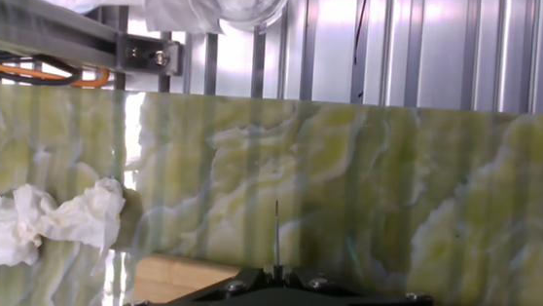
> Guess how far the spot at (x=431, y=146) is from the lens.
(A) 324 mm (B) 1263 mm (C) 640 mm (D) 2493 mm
A
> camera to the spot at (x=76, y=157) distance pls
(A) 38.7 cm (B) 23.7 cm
A
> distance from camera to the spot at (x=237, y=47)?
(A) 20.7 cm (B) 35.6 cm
B
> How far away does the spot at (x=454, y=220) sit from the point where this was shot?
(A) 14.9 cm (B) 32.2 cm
B
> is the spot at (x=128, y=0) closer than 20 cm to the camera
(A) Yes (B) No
B
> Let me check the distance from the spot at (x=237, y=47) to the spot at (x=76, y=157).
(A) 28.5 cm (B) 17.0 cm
B
